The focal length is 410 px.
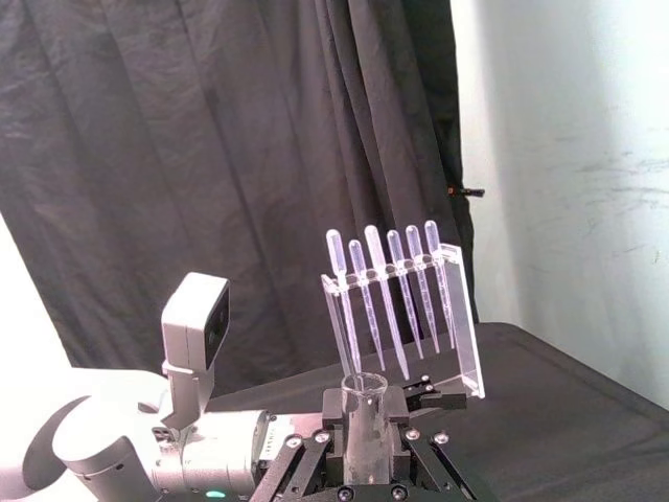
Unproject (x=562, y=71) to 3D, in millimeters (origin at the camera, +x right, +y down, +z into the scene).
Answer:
(442, -367, 803)

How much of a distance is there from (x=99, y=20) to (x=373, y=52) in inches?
31.39

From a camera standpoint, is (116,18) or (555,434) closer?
(555,434)

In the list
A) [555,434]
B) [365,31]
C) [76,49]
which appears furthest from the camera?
[76,49]

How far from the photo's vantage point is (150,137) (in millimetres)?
1112

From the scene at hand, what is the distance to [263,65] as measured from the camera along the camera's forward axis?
104.8cm

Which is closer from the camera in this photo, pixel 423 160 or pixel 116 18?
pixel 423 160

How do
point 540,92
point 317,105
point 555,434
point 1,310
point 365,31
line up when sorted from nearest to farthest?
point 555,434 < point 365,31 < point 540,92 < point 317,105 < point 1,310

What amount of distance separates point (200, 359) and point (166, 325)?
26 mm

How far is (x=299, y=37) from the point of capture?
101.6 cm

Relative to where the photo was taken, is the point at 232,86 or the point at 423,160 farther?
the point at 232,86

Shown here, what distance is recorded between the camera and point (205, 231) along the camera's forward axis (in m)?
1.148

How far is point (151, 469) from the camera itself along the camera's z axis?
0.929 feet

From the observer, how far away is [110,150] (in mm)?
1132

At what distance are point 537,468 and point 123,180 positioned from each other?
1.173m

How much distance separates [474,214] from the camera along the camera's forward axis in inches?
53.85

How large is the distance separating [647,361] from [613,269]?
186 millimetres

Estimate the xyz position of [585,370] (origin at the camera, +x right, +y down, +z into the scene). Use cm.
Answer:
(30.5, 13.9, 50.3)

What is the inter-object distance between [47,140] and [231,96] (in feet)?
1.819

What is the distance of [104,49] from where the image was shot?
1.084 meters

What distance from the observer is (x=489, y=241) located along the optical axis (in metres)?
1.308

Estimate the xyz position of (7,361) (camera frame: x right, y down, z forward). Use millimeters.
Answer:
(-1054, 330, 1300)

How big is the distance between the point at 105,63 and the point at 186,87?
0.236 metres
